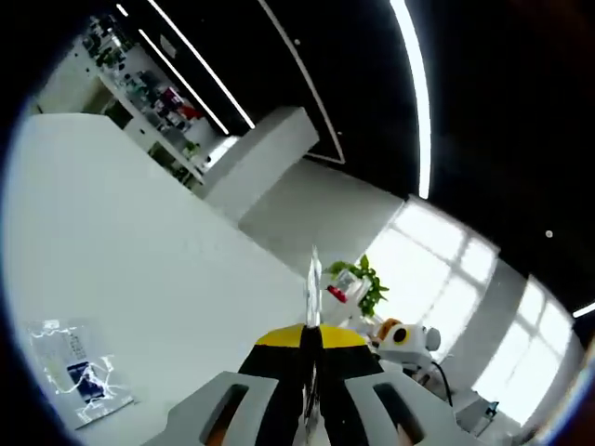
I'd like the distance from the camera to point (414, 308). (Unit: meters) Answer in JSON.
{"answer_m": 2.00}
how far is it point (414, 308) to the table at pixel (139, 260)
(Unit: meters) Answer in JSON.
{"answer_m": 2.51}
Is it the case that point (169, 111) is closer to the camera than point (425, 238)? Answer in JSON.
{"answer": false}
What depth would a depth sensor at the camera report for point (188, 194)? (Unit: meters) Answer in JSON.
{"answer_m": 0.68}
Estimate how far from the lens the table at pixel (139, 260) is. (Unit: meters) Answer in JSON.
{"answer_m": 0.16}
